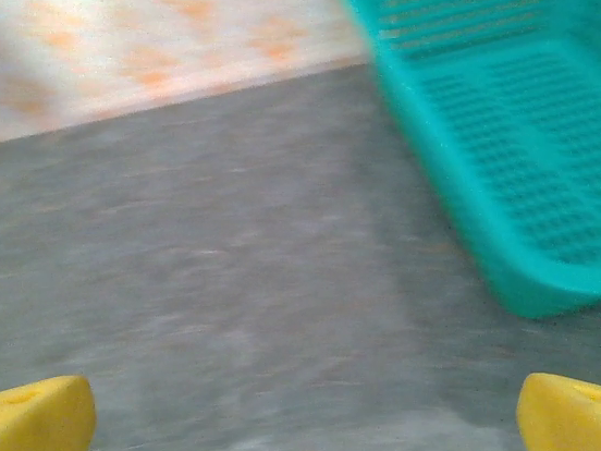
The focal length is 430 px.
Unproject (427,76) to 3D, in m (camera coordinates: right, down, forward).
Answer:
(0.130, -0.153, 0.438)

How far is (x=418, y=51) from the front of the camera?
44.1 cm

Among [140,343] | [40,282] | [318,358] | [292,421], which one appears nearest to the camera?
[292,421]

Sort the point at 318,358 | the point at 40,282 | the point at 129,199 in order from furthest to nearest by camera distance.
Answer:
1. the point at 129,199
2. the point at 40,282
3. the point at 318,358

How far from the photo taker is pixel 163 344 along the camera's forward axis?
29.2 cm

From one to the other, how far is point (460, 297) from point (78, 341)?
269 millimetres

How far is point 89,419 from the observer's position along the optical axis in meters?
0.092

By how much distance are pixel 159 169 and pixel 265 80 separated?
0.531 feet

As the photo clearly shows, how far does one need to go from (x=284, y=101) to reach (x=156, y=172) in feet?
0.494

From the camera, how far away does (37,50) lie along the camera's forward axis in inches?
17.26

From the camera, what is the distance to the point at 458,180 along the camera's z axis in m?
0.217

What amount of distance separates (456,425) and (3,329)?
0.326 m

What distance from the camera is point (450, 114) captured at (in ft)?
1.302

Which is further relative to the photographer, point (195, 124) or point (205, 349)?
point (195, 124)

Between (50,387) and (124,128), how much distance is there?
42.9 cm

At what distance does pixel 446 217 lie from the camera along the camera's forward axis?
32.3 centimetres

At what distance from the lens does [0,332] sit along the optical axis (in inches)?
12.57

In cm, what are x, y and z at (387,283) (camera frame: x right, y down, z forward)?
(6.0, 4.1, 29.5)

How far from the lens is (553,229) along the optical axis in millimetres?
304

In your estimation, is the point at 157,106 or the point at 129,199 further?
the point at 157,106

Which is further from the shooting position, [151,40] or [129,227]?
[151,40]

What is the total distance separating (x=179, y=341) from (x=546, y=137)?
1.116ft

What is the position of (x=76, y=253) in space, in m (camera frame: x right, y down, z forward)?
(-0.189, 0.024, 0.359)
